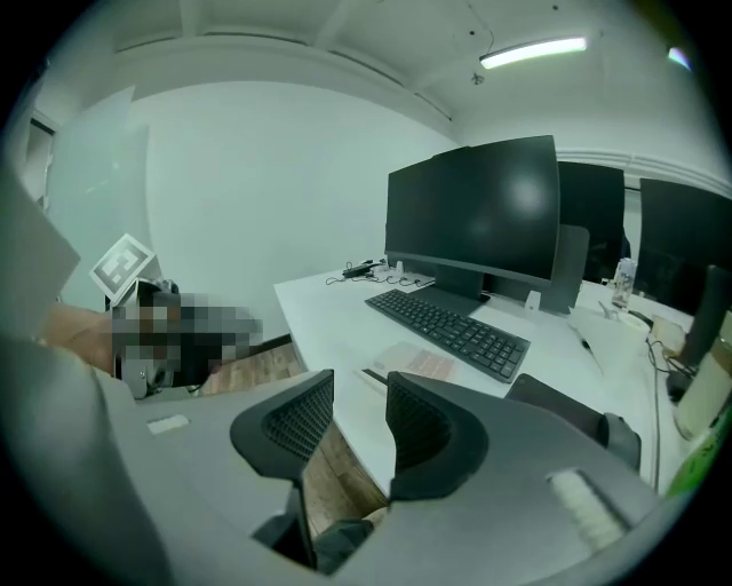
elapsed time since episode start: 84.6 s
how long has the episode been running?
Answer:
The episode has been running for 84.6 s.
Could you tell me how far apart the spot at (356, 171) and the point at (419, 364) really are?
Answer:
1760 mm
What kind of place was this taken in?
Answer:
It looks like an office with pale walls and a wood-look floor.
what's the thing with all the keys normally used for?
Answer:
Typing on a computer
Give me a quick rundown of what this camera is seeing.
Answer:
It's a fisheye view of an office workspace, with black gripper jaws in the foreground. A white desk holds a monitor, a keyboard and some small clutter, with more dark screens behind it. On the left there's a hand or arm area that's been pixelated, next to a square marker.
